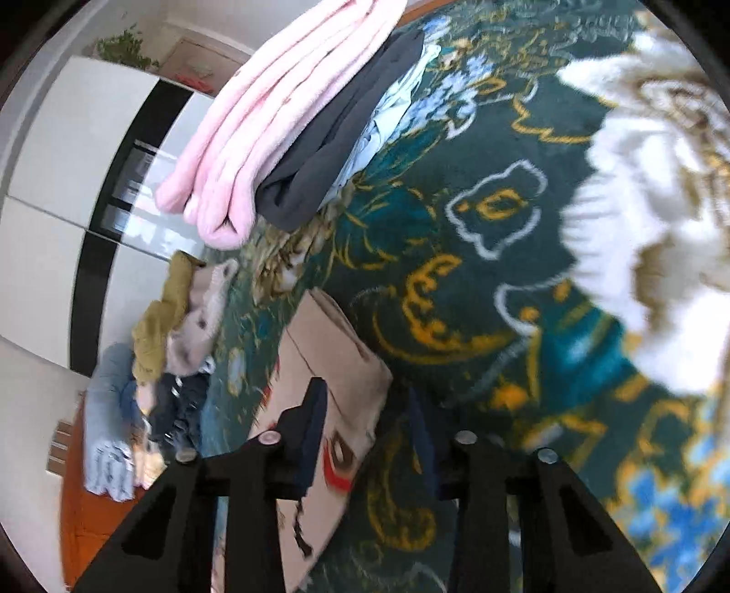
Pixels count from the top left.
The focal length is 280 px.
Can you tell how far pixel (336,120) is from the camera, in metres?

Estimated at 0.196 m.

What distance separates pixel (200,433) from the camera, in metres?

Somewhere near 0.462 m.

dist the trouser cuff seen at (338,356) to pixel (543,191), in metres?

The distance is about 0.143 m.

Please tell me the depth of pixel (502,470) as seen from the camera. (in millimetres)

Maybe 61 mm.

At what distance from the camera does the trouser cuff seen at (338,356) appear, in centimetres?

The camera is 16.5 cm from the trouser cuff seen at (338,356).

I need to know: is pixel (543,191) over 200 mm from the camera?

No

